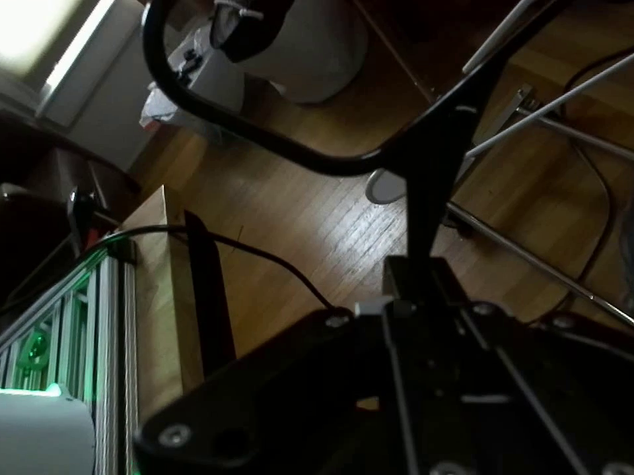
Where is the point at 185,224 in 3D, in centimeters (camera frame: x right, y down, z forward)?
(-16.9, -1.7, 62.6)

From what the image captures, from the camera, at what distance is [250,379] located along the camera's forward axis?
99 millimetres

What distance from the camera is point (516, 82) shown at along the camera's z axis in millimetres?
1238

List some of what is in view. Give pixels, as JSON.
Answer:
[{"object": "black coat hanger", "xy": [439, 145]}]

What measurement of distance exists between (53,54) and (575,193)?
7.264 ft

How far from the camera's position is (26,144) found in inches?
82.10

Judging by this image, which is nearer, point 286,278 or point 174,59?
point 286,278

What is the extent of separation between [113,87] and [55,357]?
6.952 feet

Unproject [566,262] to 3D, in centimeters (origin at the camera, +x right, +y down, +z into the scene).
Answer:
(51.6, 5.1, 99.2)

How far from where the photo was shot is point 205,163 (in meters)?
2.100

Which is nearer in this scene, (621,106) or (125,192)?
(621,106)

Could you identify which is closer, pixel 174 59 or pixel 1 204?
pixel 1 204

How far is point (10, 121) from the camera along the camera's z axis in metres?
2.031

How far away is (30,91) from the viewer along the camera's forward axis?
2.219 metres

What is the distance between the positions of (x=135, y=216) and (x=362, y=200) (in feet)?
2.794

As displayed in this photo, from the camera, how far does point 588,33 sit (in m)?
1.162

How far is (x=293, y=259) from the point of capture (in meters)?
1.516

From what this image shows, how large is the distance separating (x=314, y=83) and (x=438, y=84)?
1.424ft
